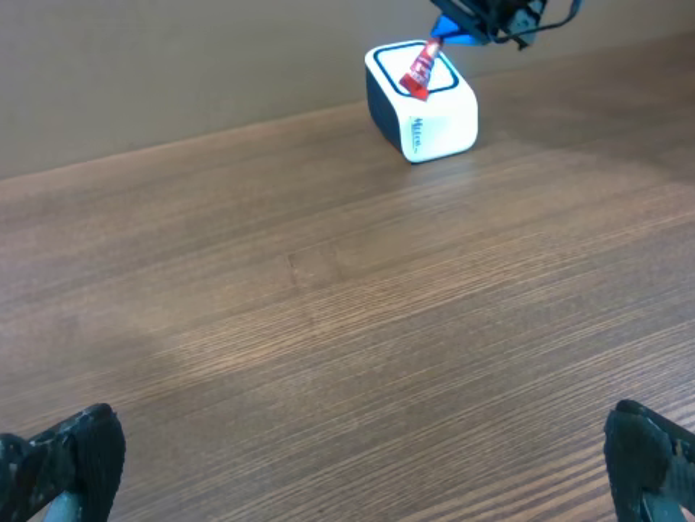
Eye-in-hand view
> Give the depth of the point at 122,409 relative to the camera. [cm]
29.2 cm
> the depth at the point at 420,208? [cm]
42.7 cm
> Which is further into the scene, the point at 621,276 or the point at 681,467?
The point at 621,276
